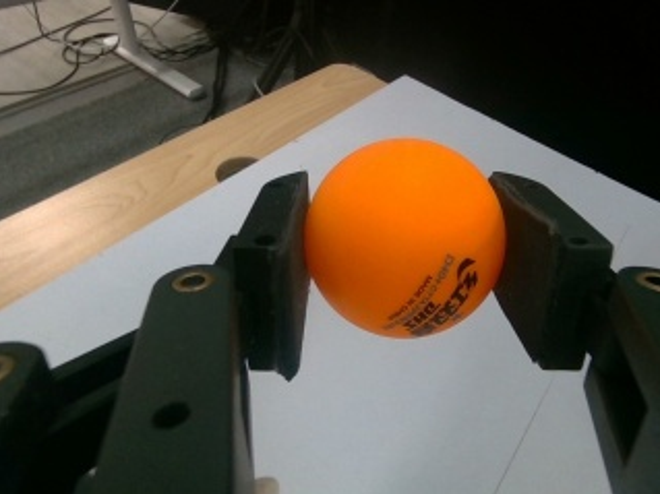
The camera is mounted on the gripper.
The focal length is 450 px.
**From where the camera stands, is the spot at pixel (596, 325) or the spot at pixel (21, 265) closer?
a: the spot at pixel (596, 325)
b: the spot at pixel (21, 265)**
a

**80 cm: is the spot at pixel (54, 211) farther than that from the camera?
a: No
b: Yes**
a

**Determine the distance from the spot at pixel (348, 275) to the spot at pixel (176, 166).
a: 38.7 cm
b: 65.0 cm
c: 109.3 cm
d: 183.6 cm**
a

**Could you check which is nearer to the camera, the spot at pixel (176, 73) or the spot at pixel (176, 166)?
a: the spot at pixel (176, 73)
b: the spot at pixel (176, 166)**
b

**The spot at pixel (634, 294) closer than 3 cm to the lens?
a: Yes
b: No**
b

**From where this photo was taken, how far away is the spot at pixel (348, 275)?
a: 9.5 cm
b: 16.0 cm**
a

